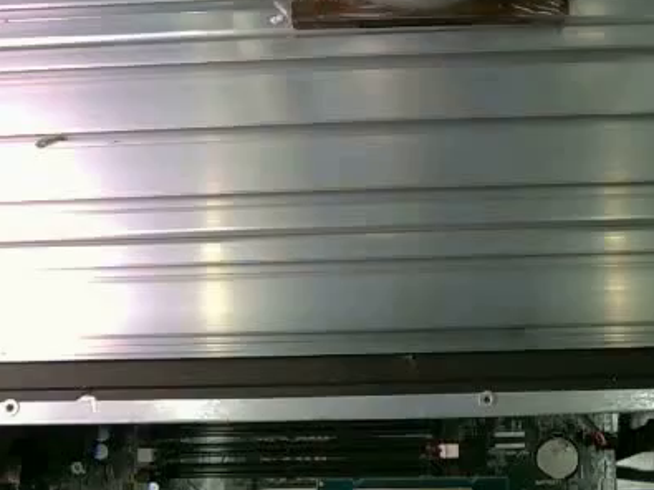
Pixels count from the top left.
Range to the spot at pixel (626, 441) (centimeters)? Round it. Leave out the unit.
33
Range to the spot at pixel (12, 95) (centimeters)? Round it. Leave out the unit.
41
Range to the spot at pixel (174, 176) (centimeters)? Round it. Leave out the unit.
39
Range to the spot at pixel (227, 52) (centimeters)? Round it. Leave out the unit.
40
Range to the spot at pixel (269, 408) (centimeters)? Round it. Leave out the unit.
19
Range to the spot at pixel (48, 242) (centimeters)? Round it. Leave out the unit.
39
